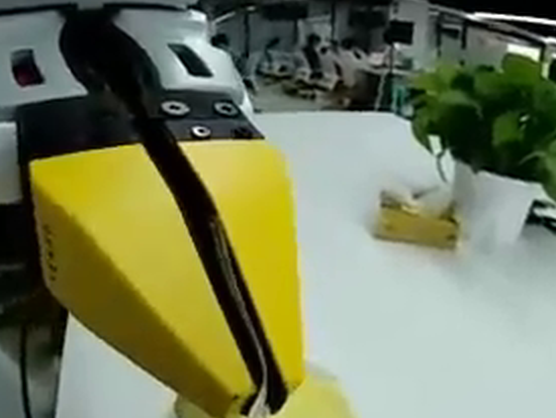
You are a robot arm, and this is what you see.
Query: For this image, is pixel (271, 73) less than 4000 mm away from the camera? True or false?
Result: False.
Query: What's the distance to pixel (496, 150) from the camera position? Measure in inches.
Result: 23 in.
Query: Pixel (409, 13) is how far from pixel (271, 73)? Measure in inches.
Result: 84 in.
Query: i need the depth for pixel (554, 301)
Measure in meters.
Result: 0.52 m.
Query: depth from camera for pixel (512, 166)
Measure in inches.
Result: 23 in.
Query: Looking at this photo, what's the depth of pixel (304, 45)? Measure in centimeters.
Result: 578 cm.
